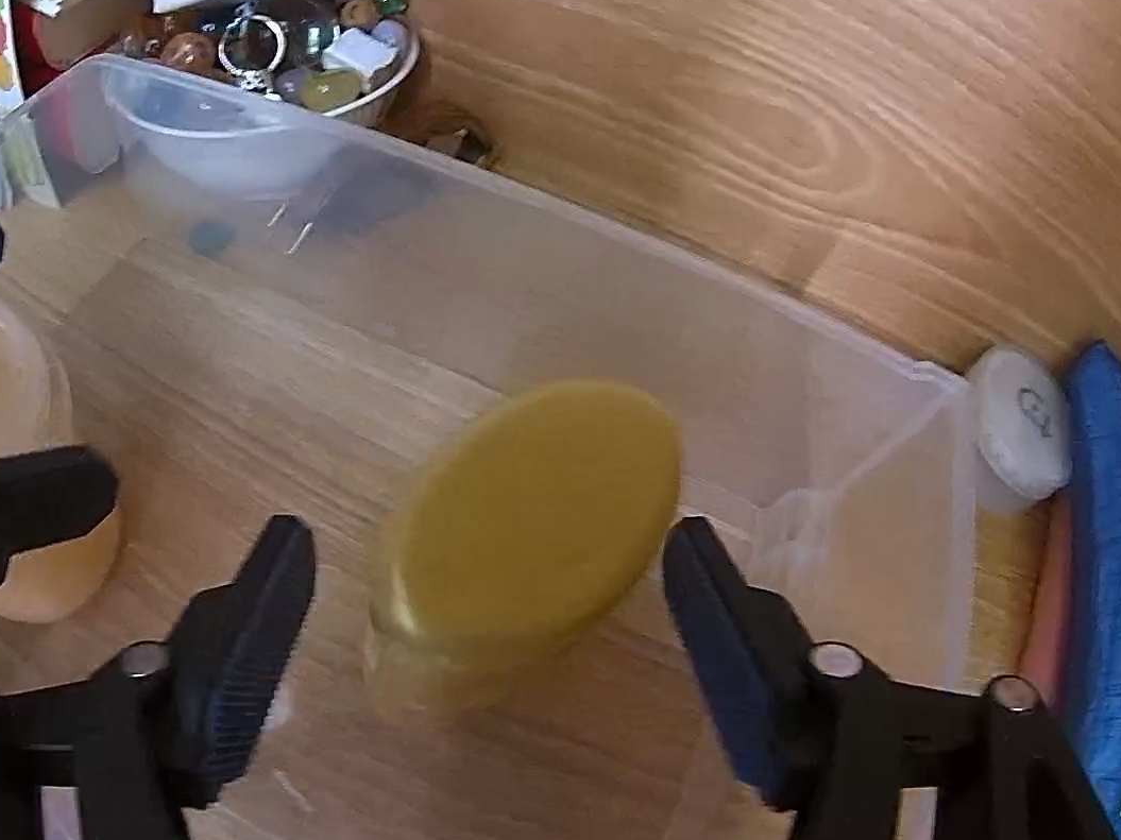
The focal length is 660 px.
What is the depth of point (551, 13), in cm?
20.7
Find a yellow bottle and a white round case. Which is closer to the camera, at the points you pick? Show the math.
Yellow bottle: pixel (528, 524), depth ≈ 6.2 cm
White round case: pixel (1022, 423), depth ≈ 18.8 cm
Compare the depths: 6.2 < 18.8
Closer: yellow bottle
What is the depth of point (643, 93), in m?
0.216
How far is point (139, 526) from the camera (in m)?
0.157
